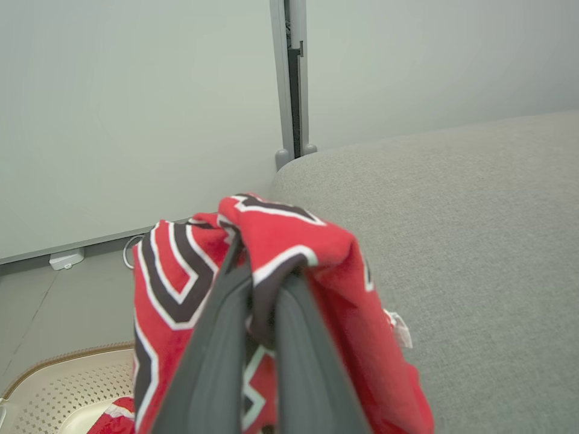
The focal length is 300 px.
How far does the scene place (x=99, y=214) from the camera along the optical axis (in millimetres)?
776

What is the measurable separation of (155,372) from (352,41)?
76.9 centimetres

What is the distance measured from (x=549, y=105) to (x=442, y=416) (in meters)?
1.092

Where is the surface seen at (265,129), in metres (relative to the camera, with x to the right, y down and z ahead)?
(-0.063, -0.227, 0.762)

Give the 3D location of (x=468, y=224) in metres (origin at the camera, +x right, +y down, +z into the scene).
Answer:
(0.194, 0.008, 0.335)

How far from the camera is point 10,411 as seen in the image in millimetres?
404

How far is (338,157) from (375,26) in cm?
38.5

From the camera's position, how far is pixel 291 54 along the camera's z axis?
26.54 inches

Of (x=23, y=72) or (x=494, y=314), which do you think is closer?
(x=494, y=314)

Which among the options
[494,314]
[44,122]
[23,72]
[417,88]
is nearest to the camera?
[494,314]

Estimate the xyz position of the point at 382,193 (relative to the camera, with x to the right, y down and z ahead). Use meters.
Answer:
(0.120, -0.030, 0.396)

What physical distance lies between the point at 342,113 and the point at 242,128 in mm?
268

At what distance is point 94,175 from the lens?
707 millimetres

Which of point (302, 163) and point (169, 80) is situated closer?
point (302, 163)

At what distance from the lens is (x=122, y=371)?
49.4 centimetres

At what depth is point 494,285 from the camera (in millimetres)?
275

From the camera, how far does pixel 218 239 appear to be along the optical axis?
9.7 cm

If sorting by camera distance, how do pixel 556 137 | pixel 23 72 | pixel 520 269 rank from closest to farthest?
pixel 520 269, pixel 556 137, pixel 23 72

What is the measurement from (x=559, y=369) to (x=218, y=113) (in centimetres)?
71.0

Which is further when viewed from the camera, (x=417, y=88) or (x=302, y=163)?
(x=417, y=88)

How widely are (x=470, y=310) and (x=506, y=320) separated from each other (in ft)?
0.087

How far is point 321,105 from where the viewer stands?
760 millimetres

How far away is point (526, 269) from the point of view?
0.283m
